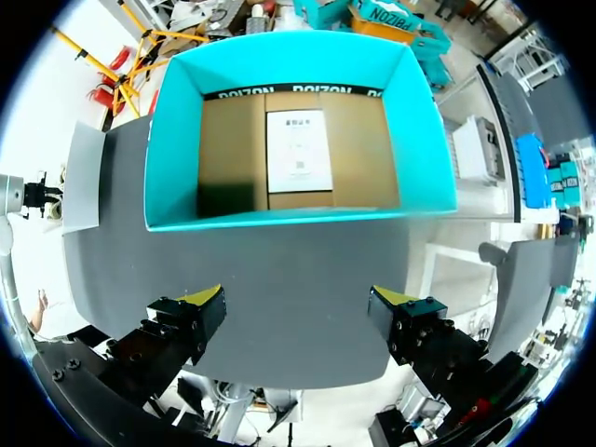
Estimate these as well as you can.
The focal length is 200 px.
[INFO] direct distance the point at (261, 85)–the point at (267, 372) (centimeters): 61.9
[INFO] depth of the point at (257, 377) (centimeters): 35.3
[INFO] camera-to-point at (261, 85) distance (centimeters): 31.2
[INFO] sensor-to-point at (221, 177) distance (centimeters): 34.3
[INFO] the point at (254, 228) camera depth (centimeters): 34.8
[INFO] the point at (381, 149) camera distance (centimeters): 34.6
